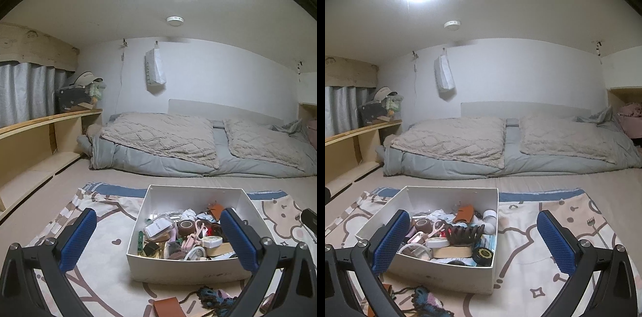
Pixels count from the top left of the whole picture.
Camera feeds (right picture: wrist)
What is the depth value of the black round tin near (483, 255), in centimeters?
26.3 centimeters.
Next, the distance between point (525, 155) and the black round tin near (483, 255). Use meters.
0.622 meters.
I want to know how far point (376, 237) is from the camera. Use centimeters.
6.3 centimeters.
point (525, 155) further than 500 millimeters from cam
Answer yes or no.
Yes.
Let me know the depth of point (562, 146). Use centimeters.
78.1 centimeters.
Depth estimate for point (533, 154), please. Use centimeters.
80.1 centimeters.
